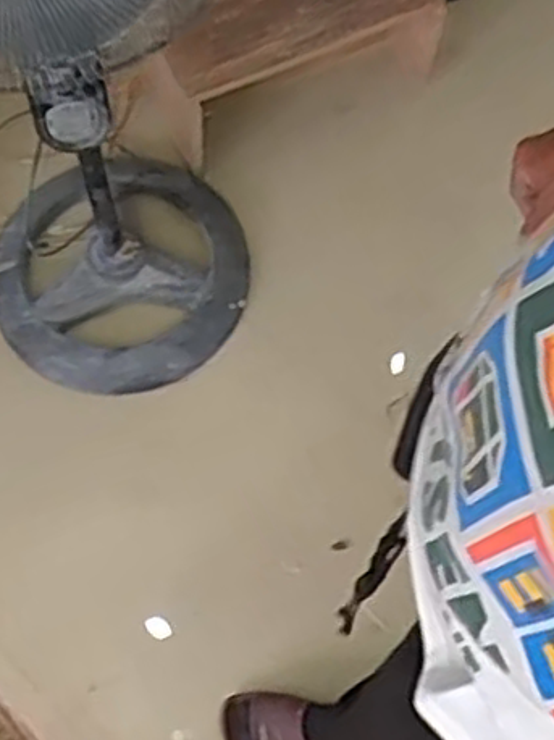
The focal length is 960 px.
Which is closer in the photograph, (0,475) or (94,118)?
(94,118)

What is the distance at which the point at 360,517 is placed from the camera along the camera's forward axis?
1.430 m

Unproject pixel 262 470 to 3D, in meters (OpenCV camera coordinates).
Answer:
(-0.025, 0.148, 1.475)

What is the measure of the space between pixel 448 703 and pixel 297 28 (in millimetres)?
1133

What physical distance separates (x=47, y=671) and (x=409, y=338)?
75.8 centimetres

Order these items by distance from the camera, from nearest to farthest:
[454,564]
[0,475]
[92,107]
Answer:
1. [454,564]
2. [92,107]
3. [0,475]

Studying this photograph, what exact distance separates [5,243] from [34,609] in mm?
562

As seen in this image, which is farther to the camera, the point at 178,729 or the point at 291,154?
the point at 291,154

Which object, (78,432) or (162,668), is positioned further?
(78,432)

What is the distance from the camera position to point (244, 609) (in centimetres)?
138.7

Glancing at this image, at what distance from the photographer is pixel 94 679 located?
1349mm

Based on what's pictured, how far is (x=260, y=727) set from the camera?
1260 mm

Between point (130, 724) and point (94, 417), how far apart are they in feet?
1.464

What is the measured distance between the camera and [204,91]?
1.409m

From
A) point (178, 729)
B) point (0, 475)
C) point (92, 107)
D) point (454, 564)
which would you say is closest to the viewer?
point (454, 564)

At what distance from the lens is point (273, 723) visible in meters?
1.247

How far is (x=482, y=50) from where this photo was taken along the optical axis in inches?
66.05

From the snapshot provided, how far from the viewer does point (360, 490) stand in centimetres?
144.2

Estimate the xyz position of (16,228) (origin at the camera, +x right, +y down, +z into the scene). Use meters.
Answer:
(-0.422, -0.228, 1.501)

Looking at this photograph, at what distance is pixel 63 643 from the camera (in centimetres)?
137.0

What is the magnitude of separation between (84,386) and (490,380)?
1.098 metres

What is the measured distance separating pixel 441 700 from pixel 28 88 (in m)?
0.631

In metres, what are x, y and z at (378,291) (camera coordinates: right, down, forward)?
(0.167, -0.134, 1.620)
